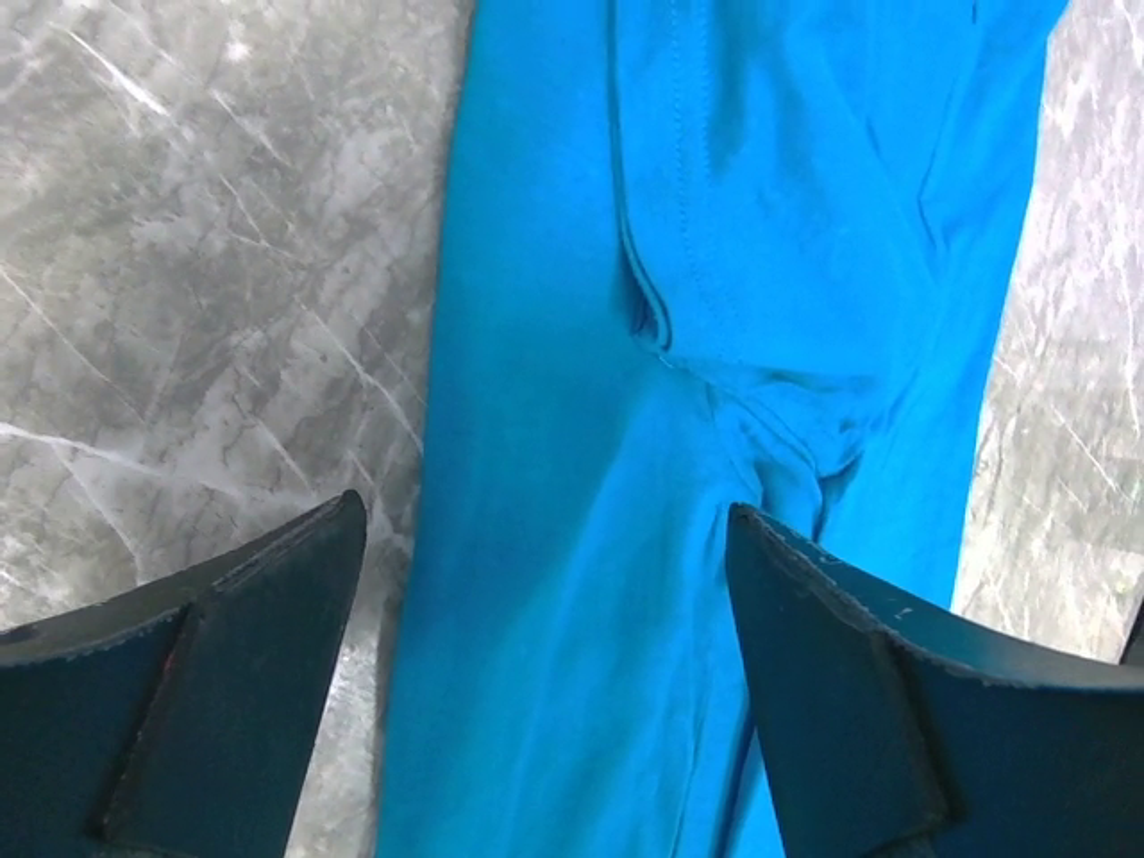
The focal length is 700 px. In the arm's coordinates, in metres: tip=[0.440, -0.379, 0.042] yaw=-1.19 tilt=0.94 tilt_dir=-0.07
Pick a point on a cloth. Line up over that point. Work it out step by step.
Cloth: pixel (733, 215)
Spot straight below the gripper: (503, 503)
Error right in the image ≈ 0.056 m
Error up in the image ≈ 0.071 m
Image right, in the arm's axes = (cos(yaw), sin(yaw)) = (cos(-1.19), sin(-1.19)) = (0.372, -0.928)
Image up, in the arm's axes = (-sin(yaw), cos(yaw)) = (0.928, 0.372)
Move = error right * image right + error up * image up = 0.056 * (0.372, -0.928) + 0.071 * (0.928, 0.372) = (0.087, -0.026) m
New position = tip + move = (0.440, -0.379) + (0.087, -0.026) = (0.527, -0.405) m
Length of the move = sqrt(0.087^2 + (-0.026)^2) = 0.091 m
Already lined up (within 0.02 m)? 0.091 >= 0.02, so no
